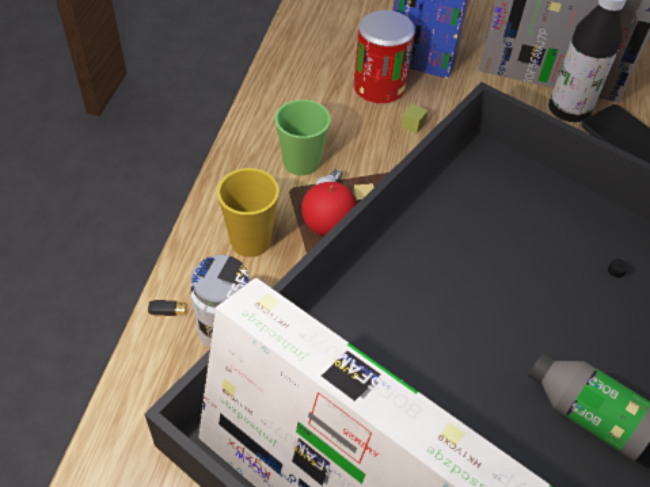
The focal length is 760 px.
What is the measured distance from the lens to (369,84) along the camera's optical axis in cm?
104.5

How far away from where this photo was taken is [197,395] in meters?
0.753

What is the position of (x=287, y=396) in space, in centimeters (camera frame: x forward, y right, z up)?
(62.2, -3.1, -12.4)

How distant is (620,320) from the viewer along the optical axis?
2.853ft

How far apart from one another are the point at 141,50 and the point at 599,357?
1.796 m

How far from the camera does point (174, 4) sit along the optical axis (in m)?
2.404

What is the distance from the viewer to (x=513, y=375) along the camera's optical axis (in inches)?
32.37

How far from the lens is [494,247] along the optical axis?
924 mm

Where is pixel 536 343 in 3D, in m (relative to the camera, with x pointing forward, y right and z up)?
(0.847, 0.229, -0.109)

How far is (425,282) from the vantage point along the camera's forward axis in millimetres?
889

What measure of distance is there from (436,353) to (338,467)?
24.4 centimetres

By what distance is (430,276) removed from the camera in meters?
0.895

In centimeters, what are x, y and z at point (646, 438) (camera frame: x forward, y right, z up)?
(73.3, 29.7, -18.1)

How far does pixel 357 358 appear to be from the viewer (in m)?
0.614
